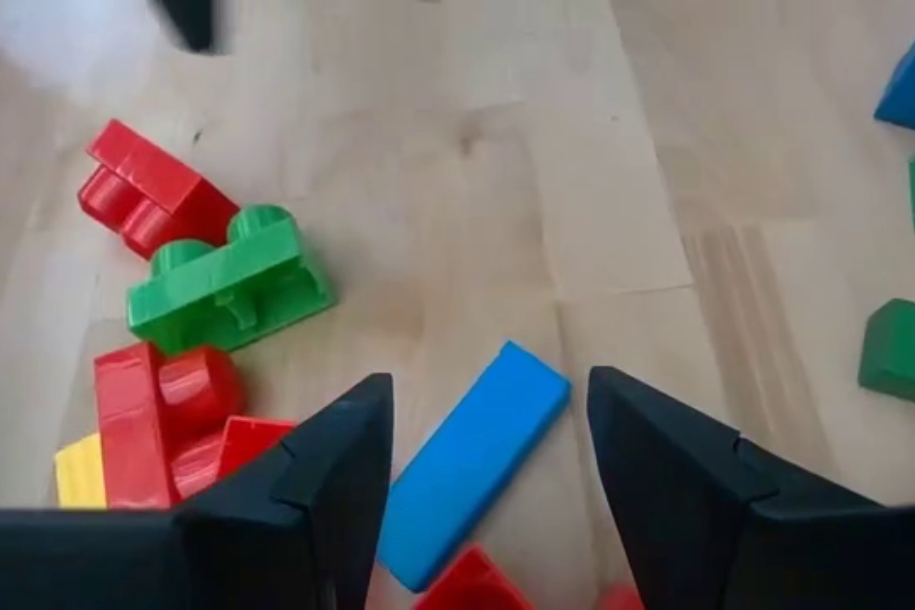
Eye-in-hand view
Can u tell how long the blue bar is
A rough figure will do. Use a full sentence.

Judging from the image, the blue bar is about 3 inches long.

i wonder if the blue bar is wider than 2 inches

No

What's the depth to the blue bar? A rough figure will do. Use a full sentence.

Relative to the camera, the blue bar sits at a depth of 6 inches.

